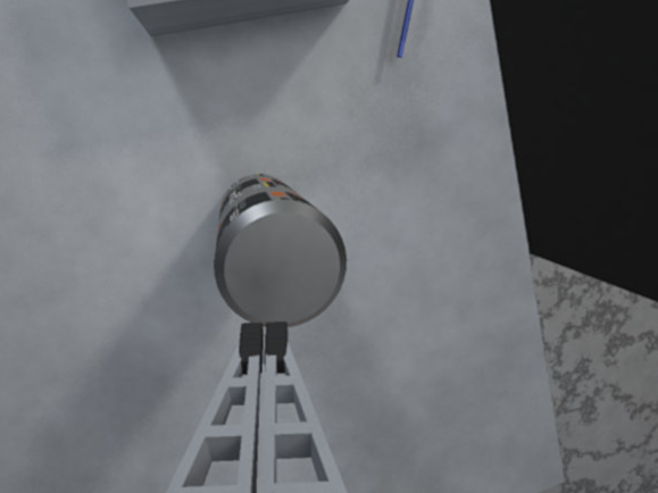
1. Should the TCP slide left or right to align with pixel [423, 28]? Answer in a sentence.
Pixel [423, 28] lies to the gripper's right.
2. How far are the pincers' tips from the can in cm? Answer in a sentence.
The distance separating the can from the fingertips is 2.9 cm.
3. How far left or right should I steer the arm to line up with pixel [26, 401] in cm? Answer in a sentence.
Centering the tool tip on pixel [26, 401] calls for a sideways translation of 17.8 cm to the left.
4. Is pixel [108, 30] left or right of the gripper, and by how much in cm? Answer in a sentence.
To be in line with pixel [108, 30], the fingertips should slide 9.6 cm to the left.
